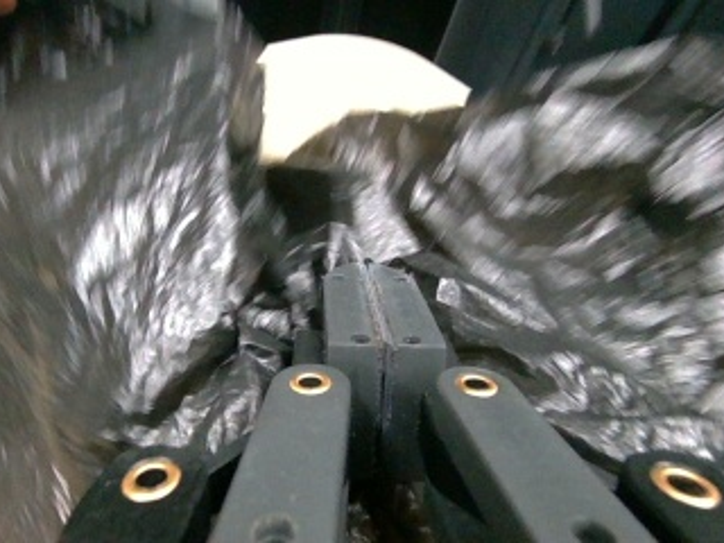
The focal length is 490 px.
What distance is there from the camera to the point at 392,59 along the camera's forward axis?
0.223 meters

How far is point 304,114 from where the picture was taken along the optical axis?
0.222m

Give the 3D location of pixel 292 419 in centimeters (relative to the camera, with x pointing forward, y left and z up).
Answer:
(6.3, 0.9, -1.9)

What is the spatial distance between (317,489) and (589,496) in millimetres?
28

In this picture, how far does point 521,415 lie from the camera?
65mm

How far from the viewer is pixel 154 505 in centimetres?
4.9

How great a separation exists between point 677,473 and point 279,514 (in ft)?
0.142

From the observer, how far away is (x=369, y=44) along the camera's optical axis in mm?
222

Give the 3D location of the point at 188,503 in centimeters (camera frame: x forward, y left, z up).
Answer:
(4.9, 1.8, -2.4)

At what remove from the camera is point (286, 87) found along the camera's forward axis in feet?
0.702

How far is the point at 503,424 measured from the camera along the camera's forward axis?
0.207 feet

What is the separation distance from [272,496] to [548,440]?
1.31 inches

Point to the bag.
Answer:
(71, 261)

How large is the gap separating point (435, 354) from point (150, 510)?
0.048 metres

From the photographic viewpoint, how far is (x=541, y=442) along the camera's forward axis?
60mm
